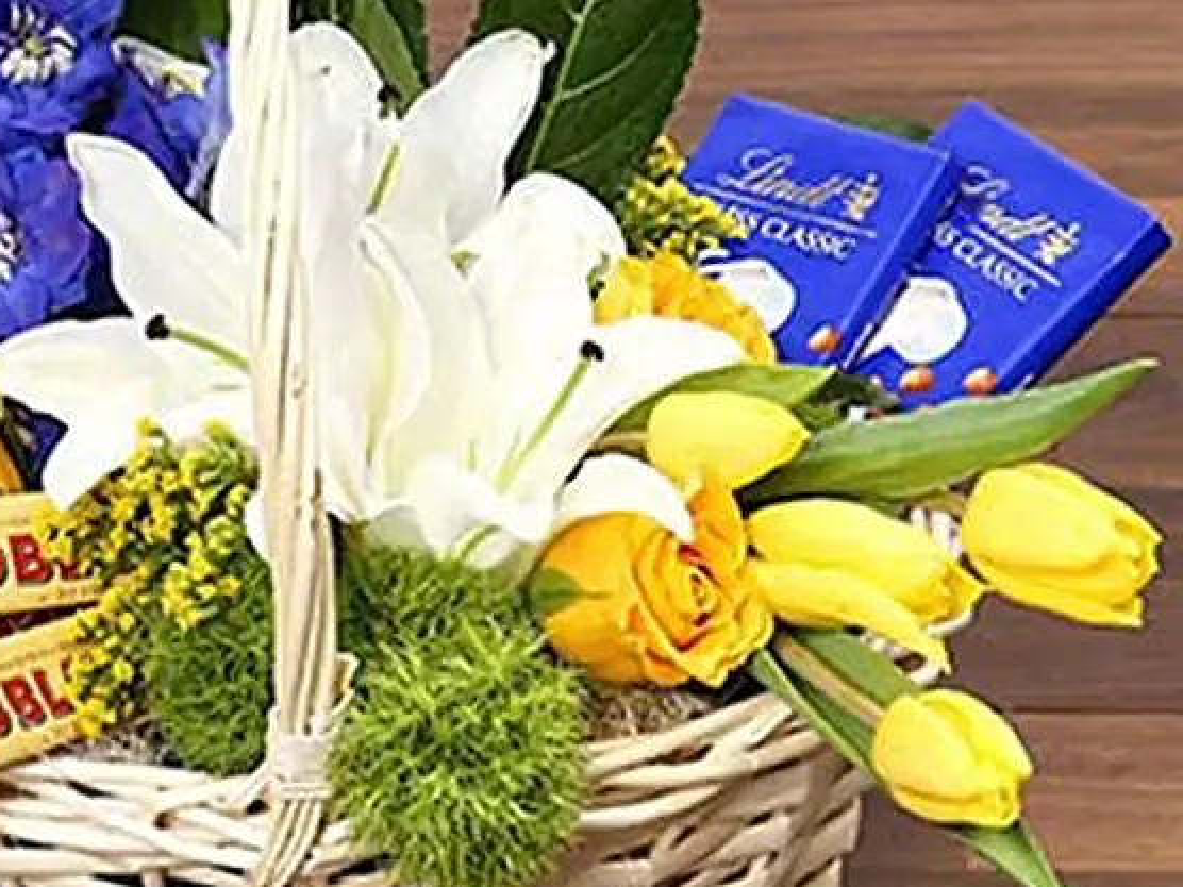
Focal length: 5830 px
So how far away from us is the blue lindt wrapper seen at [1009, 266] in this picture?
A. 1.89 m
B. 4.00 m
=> A
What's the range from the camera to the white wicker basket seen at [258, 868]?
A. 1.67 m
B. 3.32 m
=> A
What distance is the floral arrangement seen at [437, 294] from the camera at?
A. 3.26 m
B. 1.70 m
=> B
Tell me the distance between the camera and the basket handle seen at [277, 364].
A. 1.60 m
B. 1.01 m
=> A
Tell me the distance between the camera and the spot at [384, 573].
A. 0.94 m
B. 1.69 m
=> B
